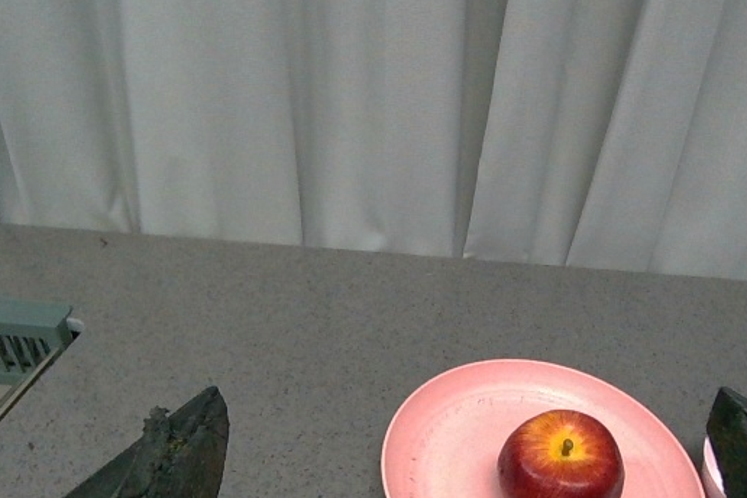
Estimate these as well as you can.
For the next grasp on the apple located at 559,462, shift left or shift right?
right
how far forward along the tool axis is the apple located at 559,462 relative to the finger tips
approximately 0.182 m
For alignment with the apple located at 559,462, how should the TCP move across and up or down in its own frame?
right 0.084 m and down 0.200 m
